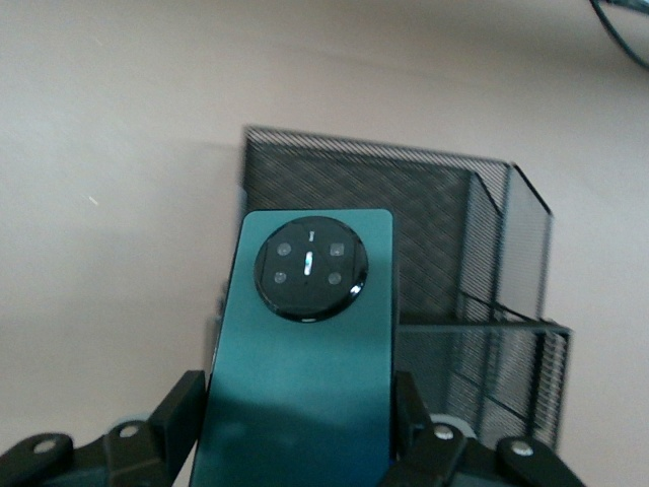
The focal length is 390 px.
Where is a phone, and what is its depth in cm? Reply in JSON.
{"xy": [298, 415], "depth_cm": 13.0}
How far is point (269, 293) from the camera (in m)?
0.143
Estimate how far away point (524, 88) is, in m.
0.439
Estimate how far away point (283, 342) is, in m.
0.142
